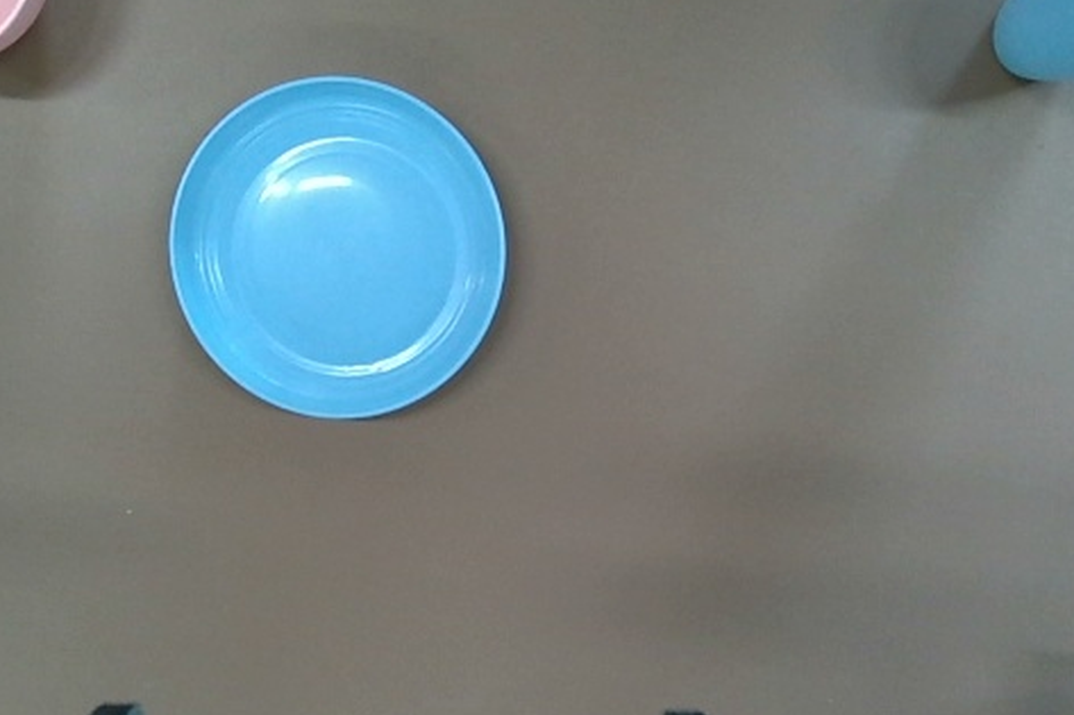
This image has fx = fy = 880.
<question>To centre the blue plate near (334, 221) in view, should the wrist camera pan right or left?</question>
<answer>left</answer>
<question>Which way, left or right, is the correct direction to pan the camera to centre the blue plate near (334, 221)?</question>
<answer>left</answer>
